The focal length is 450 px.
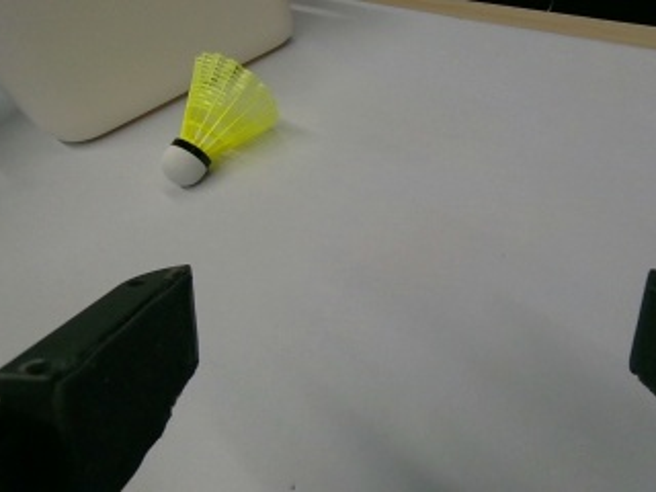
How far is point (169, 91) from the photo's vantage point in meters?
0.385

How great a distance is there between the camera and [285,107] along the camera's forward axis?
13.95 inches

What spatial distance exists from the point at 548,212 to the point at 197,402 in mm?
186

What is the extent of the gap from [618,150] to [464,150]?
8.6cm

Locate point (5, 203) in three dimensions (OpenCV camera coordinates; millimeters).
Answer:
(-227, -30, 335)

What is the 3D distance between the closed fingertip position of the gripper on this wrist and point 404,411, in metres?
0.078

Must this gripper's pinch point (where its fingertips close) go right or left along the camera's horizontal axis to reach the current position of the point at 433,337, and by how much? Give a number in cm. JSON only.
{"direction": "right", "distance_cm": 2.5}

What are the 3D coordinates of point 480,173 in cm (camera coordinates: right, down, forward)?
(8.8, -4.2, 25.0)

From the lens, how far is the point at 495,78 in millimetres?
324

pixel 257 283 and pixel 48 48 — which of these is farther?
pixel 48 48

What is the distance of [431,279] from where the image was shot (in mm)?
205

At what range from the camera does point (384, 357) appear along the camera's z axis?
7.18 inches

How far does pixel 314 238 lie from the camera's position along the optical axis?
0.242 m

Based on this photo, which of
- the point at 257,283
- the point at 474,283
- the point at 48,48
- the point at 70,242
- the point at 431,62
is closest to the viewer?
the point at 474,283

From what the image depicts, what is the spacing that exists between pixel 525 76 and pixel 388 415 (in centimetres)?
27.1

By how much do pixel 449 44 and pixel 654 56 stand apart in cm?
15.7

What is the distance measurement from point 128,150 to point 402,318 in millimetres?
266

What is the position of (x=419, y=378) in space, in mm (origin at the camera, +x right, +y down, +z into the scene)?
(36, 52, 173)

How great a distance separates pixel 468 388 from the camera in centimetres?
16.5

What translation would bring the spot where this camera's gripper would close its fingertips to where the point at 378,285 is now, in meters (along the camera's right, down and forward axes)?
(0.005, 0.012, 0.098)

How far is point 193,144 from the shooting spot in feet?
0.948

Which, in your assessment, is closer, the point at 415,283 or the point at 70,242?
the point at 415,283

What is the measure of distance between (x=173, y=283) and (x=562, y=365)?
5.86 inches

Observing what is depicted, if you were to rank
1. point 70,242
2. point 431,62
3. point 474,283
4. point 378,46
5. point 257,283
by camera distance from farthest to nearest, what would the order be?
point 378,46, point 431,62, point 70,242, point 257,283, point 474,283

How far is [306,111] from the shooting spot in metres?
0.344

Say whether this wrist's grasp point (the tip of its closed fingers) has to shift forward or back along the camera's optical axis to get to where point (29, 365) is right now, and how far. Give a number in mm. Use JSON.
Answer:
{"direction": "back", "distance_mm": 53}

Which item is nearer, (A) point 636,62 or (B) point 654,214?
(B) point 654,214
